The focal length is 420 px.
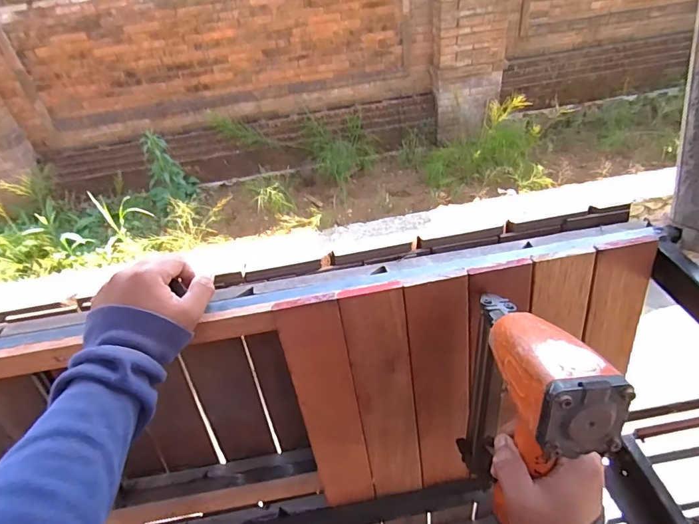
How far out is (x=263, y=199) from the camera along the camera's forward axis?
107.16 inches

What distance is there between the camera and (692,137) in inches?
16.69

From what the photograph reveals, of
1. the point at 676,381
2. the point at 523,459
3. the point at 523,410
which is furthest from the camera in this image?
the point at 676,381

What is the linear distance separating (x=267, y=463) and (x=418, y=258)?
382mm

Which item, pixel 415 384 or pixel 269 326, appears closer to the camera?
pixel 269 326

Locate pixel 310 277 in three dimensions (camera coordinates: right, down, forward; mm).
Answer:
(-43, 17, 472)

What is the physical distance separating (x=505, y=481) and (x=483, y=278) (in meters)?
0.183

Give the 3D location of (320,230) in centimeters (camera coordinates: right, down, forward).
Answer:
(-17.6, -19.5, 262.3)

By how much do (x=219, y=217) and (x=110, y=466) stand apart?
266.1 cm

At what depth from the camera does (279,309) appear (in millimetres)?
419

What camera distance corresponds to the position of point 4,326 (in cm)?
45.6

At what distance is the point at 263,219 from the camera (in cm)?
275.0

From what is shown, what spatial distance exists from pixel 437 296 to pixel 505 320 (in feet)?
0.301

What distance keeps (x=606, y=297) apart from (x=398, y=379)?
244mm

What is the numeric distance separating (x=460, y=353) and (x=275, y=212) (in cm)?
243.9

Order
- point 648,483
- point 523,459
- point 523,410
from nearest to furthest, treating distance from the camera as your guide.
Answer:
point 523,410
point 523,459
point 648,483

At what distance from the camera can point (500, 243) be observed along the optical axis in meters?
0.485

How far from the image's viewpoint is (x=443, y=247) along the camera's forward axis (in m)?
0.486

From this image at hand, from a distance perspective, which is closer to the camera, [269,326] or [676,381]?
[269,326]

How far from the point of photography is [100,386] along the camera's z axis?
340 millimetres

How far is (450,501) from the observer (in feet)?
1.989

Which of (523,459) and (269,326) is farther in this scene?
(269,326)

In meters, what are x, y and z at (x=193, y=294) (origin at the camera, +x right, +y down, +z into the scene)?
(-0.149, 0.031, 0.408)
